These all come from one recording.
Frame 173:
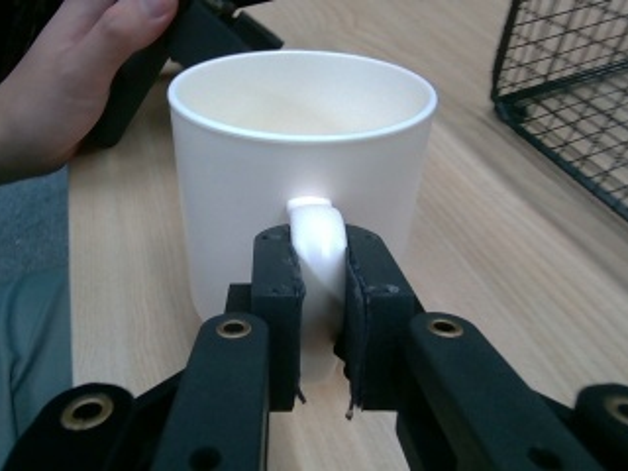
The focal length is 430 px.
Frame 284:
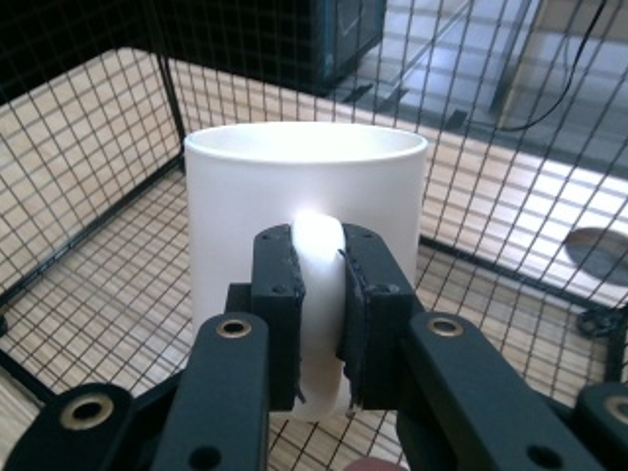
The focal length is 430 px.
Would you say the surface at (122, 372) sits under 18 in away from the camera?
yes

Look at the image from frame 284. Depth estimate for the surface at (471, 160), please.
14 in

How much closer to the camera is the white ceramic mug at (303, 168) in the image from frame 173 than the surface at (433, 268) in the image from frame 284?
7 in

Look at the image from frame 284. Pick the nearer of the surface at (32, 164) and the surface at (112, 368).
the surface at (112, 368)

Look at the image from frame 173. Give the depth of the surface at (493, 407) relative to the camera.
2 in

